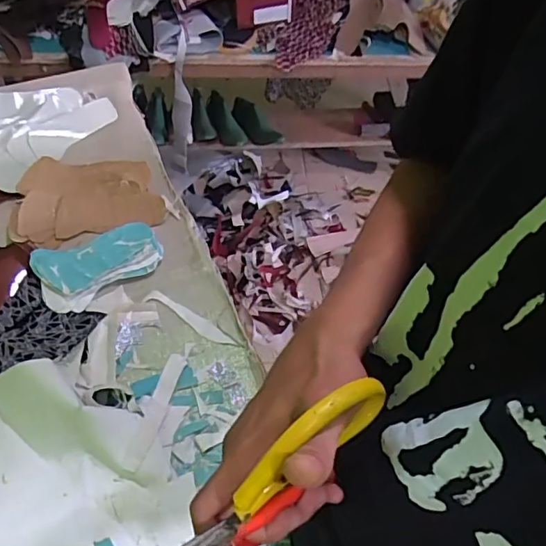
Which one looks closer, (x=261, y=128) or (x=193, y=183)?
(x=261, y=128)

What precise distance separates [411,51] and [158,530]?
124.0 cm

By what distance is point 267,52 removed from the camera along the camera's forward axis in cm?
131.1

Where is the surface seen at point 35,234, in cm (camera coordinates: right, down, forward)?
(-35.5, -5.8, 78.0)

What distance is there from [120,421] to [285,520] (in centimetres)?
35.9

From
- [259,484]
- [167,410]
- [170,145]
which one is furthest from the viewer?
[170,145]

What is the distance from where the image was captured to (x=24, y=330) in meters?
0.69

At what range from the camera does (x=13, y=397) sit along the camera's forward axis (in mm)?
622

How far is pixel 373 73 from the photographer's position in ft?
4.58

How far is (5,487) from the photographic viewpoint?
22.95 inches

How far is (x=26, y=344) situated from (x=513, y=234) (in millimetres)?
618

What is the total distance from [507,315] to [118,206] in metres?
0.68

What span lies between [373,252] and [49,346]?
486 millimetres

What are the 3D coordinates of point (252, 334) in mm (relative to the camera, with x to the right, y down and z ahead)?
(-65, 183, 1600)

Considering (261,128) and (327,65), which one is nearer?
(327,65)

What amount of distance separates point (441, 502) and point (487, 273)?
123 millimetres

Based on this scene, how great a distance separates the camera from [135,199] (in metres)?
0.83

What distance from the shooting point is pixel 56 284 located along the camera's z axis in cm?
71.9

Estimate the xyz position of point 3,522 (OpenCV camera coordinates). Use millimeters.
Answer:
(-293, 271, 557)

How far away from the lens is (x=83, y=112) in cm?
91.6

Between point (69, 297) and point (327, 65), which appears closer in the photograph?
point (69, 297)

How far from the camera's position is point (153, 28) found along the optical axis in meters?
1.21

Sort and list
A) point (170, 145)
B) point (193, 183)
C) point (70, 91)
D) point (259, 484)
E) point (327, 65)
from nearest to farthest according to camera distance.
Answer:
point (259, 484) < point (70, 91) < point (327, 65) < point (170, 145) < point (193, 183)
